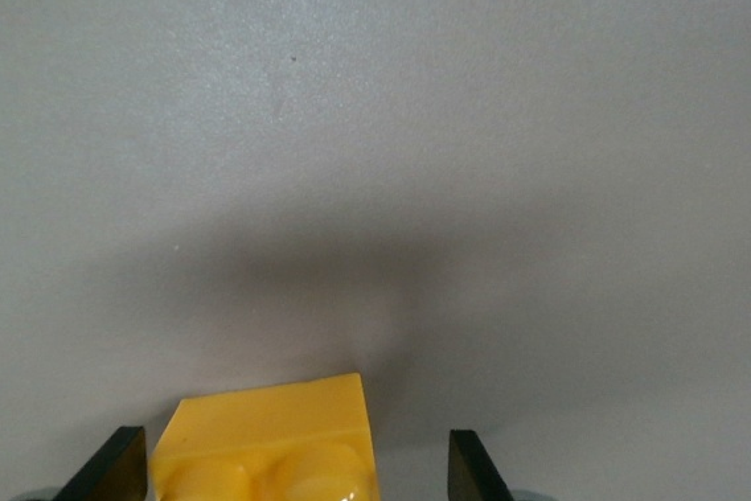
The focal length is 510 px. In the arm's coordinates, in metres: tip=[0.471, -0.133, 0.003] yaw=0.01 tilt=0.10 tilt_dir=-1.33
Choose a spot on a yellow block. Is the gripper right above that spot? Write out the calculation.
Yellow block: pixel (265, 471)
Going straight down, the gripper lands at: (299, 440)
Gap right in the image ≈ -0.009 m
Gap up in the image ≈ 0.006 m (as if seen from straight overhead; perspective puts the point's pixel below the landing spot)
Image right, in the arm's axes = (cos(yaw), sin(yaw)) = (cos(0.01), sin(0.01)) = (1.000, 0.010)
Image up, in the arm's axes = (-sin(yaw), cos(yaw)) = (-0.010, 1.000)
Move = gap right × image right + gap up × image up = -0.009 × (1.000, 0.010) + 0.006 × (-0.010, 1.000) = (-0.009, 0.006) m
Target = tip + move = (0.471, -0.133) + (-0.009, 0.006) = (0.462, -0.127) m
Distance to move = √((-0.009)² + 0.006²) = 0.011 m
Lined up (within 0.02 m)? 0.011 < 0.02, so yes
